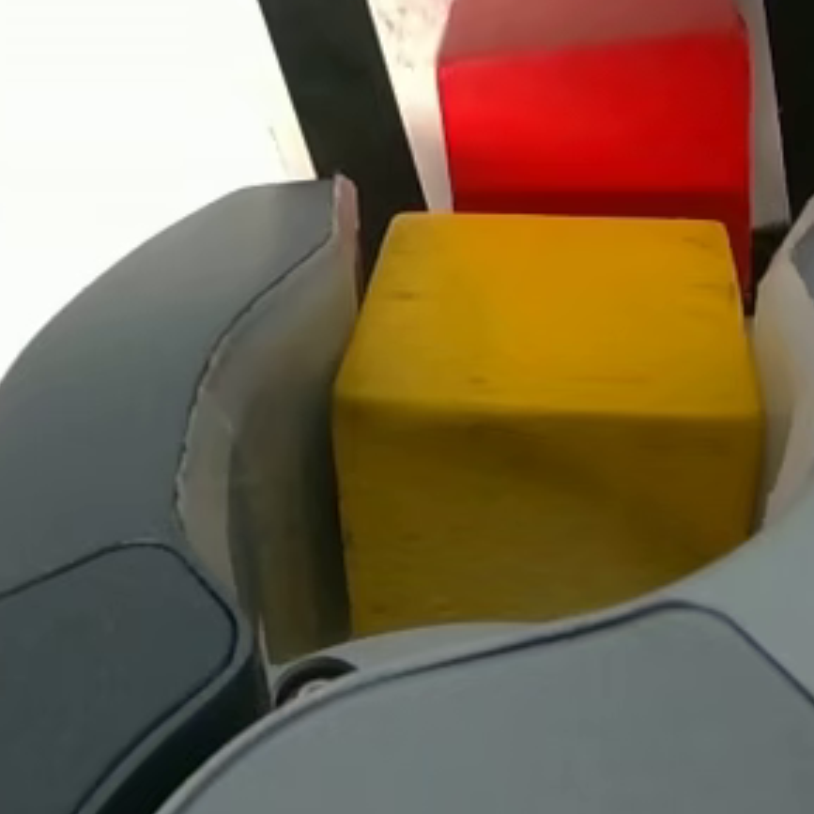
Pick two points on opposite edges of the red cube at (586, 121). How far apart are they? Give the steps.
True size ≈ 4.0 cm
Opposite edges: (440, 121), (753, 121)
Size in pixels = 753 - 440 = 313 px
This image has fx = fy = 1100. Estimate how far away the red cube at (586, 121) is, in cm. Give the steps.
Distance = focal length * true size / size in pixels = 1100 * 4.0 / 313 = 14.1 cm
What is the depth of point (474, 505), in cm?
11.0
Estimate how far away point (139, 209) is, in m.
0.209
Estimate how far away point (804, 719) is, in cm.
5.6
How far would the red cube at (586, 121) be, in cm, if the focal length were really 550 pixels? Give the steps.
Distance = focal length * true size / size in pixels = 550 * 4.0 / 313 = 7.0 cm
